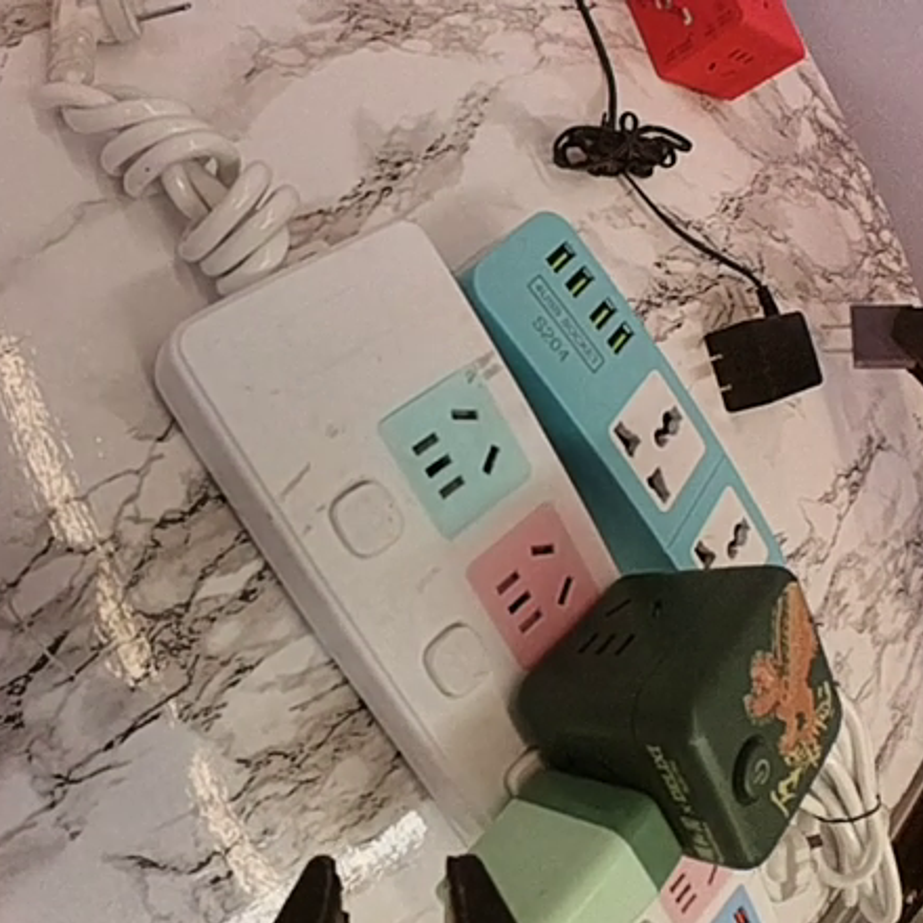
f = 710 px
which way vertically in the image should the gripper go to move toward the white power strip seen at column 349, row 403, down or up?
up
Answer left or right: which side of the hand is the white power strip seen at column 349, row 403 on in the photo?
left
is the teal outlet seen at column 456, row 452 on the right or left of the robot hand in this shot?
right
